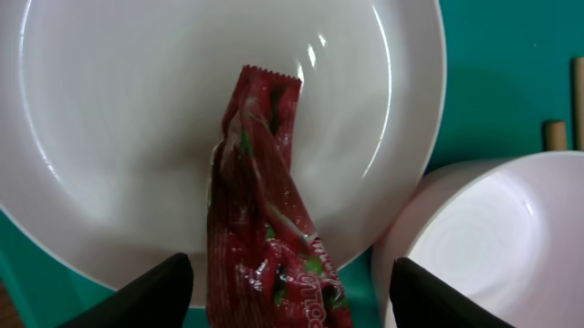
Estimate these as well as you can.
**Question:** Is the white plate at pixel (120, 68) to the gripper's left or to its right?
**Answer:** left

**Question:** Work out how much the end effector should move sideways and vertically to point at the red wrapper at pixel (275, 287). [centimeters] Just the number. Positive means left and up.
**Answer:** [0.5, -0.6]

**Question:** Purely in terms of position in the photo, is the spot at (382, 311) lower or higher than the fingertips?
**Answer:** Lower

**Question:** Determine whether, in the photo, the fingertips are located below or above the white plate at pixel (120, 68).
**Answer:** Below

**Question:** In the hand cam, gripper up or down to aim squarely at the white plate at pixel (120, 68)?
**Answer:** up

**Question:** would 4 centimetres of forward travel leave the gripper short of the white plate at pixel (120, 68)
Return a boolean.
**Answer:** True

